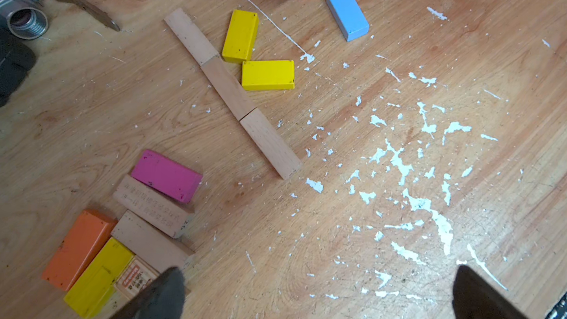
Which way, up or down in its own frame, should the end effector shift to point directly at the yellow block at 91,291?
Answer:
Shift down.
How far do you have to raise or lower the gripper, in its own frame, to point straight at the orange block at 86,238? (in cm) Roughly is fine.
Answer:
It's 11 cm down.
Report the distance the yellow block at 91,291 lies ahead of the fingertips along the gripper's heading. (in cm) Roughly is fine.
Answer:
9 cm ahead.
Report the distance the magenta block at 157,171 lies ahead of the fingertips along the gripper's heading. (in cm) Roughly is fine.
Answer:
16 cm ahead.
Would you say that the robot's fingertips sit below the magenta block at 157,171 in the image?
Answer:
Yep.
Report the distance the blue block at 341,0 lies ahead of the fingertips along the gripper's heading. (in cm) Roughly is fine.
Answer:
29 cm ahead.
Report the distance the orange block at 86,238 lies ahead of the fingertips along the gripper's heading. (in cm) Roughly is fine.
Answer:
11 cm ahead.
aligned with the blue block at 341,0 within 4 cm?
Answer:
nope
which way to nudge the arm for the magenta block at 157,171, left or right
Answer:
Hmm, left.
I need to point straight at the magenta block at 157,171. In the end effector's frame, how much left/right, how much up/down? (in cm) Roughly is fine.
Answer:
Move 16 cm left and 7 cm down.
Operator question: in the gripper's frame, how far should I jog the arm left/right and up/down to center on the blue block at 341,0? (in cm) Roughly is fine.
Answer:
It's 3 cm right and 7 cm up.
